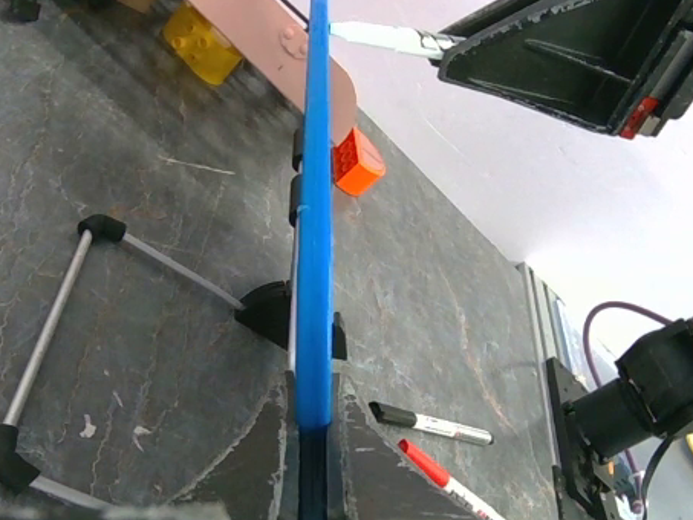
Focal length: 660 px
nearer to lens (the spot at (x=647, y=357) / the spot at (x=69, y=347)) = the spot at (x=69, y=347)
the spot at (x=611, y=175) vs the spot at (x=624, y=494) nearer = the spot at (x=624, y=494)
straight-line distance the spot at (x=661, y=57) to the spot at (x=23, y=471) = 29 cm
the spot at (x=23, y=471) depth (from camera) = 23 cm
line length the spot at (x=647, y=357) to the spot at (x=107, y=260) = 48 cm
the spot at (x=107, y=260) or the spot at (x=661, y=57) in front = the spot at (x=661, y=57)
Euclidean distance the spot at (x=69, y=347) to the spot at (x=624, y=494) = 56 cm
